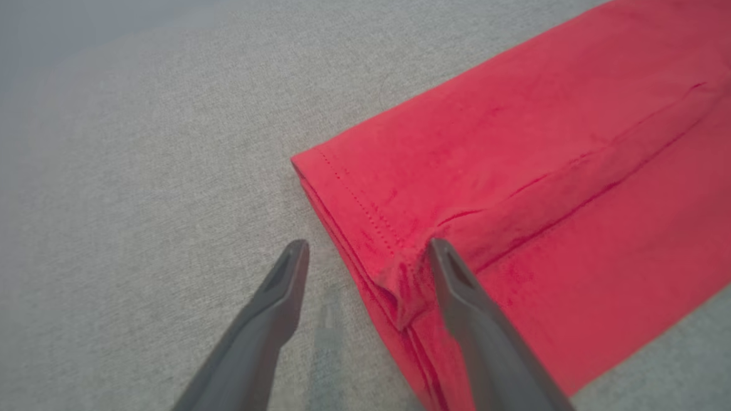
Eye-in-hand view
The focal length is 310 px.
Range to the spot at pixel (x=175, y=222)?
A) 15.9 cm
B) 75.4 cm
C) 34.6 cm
A
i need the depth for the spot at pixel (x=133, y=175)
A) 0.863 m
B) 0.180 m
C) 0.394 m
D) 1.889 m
B
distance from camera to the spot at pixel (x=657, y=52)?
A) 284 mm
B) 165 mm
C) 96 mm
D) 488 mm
B
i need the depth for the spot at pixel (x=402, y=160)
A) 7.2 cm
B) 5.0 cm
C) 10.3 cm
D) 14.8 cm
D
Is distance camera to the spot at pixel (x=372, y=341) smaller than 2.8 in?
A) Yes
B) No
B
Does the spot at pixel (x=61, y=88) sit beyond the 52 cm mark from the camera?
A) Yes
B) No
B
